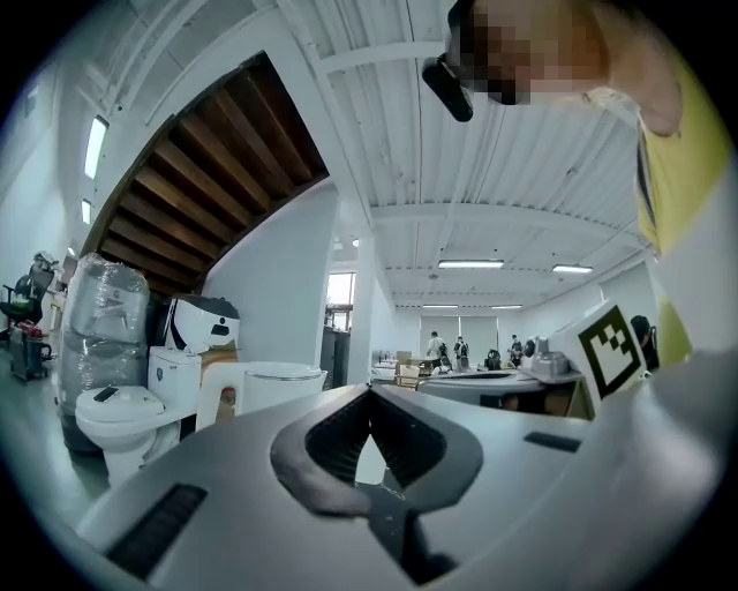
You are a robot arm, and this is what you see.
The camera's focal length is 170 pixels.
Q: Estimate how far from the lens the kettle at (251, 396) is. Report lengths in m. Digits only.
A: 0.21
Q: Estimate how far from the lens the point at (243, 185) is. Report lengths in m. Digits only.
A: 1.22
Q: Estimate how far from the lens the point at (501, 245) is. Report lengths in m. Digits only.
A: 2.63
